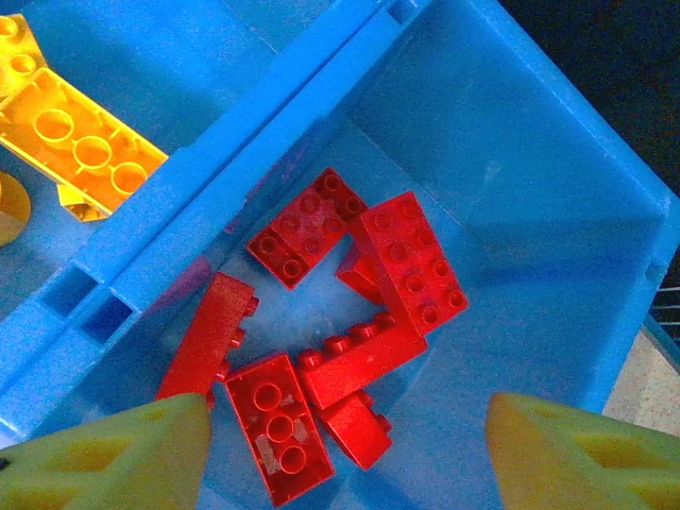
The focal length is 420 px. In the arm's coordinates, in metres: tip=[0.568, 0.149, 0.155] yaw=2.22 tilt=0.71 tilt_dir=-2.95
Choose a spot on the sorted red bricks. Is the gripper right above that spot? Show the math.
Sorted red bricks: at (409, 261)
Where the gripper would land: (264, 370)
Error right in the image: about 0.062 m
Error up in the image: about 0.050 m
Image right, in the arm's axes = (cos(yaw), sin(yaw)) = (cos(2.22), sin(2.22)) = (-0.605, 0.797)
Image up, in the arm's axes = (-sin(yaw), cos(yaw)) = (-0.797, -0.605)
Move = error right * image right + error up * image up = 0.062 * (-0.605, 0.797) + 0.050 * (-0.797, -0.605) = (-0.077, 0.019) m
Target = tip + move = (0.568, 0.149) + (-0.077, 0.019) = (0.491, 0.168) m
Length of the move = sqrt((-0.077)^2 + 0.019^2) = 0.079 m
Lined up (within 0.02 m)? 0.079 >= 0.02, so no
